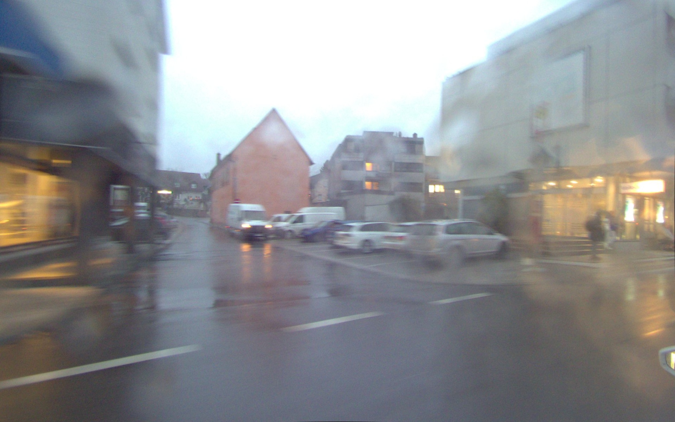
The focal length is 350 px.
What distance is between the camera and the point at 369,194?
124ft

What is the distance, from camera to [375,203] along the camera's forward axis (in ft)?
116

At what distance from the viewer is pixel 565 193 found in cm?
1723

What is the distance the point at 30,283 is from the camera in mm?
7047

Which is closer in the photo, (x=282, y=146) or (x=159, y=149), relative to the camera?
(x=159, y=149)

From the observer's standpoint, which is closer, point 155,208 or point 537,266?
point 537,266

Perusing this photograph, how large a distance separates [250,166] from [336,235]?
830 inches

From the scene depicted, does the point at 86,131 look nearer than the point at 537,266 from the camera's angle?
Yes

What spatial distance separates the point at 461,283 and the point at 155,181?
15191 mm

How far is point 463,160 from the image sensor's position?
23905 mm

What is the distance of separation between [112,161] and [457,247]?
11.0 meters

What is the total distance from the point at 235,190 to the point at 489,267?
2875 cm

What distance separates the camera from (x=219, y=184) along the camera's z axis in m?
41.6

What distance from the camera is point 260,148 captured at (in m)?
35.8

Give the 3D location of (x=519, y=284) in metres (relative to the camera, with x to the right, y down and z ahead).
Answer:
(4.31, 1.63, 8.32)

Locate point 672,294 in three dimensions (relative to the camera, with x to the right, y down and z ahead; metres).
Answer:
(6.47, 1.52, 6.74)

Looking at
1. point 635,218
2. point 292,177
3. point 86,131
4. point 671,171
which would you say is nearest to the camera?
point 86,131

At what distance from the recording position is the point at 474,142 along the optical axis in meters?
23.2

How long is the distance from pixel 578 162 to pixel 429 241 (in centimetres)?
1134

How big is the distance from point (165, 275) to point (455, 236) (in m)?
9.01

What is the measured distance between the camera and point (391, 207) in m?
29.4

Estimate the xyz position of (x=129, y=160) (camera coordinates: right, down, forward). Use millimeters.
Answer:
(-6813, -1638, 11209)

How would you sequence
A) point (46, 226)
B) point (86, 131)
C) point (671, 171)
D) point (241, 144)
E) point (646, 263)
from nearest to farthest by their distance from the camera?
point (86, 131), point (46, 226), point (646, 263), point (671, 171), point (241, 144)
